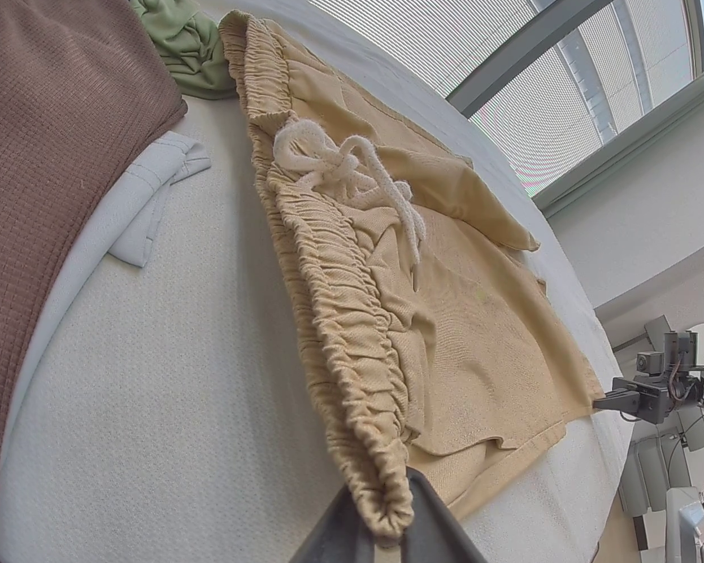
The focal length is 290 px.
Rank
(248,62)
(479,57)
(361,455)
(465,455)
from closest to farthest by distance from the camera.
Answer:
1. (361,455)
2. (465,455)
3. (248,62)
4. (479,57)

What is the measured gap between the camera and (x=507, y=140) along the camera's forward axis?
4.874ft

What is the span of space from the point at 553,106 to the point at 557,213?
0.79 metres

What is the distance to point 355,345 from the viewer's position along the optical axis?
0.268 feet

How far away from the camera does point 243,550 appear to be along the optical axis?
0.226 feet

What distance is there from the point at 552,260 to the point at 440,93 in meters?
1.10

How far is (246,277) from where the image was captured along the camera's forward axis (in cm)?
13.5

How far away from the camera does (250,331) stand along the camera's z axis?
0.12 meters

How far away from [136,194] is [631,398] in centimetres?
52.6

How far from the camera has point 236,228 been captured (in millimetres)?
146

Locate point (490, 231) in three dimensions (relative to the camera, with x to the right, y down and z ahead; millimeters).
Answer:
(163, -63, 326)

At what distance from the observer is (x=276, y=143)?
122mm

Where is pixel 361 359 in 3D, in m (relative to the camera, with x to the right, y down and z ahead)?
(0.002, 0.022, 0.080)

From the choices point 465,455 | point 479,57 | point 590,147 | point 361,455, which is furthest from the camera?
point 590,147

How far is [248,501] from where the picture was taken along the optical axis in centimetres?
8.0

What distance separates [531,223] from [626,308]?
1.91m

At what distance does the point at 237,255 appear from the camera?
0.454 ft

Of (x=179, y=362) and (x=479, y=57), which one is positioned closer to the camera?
(x=179, y=362)

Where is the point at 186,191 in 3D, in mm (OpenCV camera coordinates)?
(-84, -47, 138)

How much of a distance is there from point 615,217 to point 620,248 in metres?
0.21

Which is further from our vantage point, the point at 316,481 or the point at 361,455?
the point at 316,481

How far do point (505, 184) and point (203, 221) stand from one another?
90.0 cm

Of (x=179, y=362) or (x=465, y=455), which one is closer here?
(x=179, y=362)
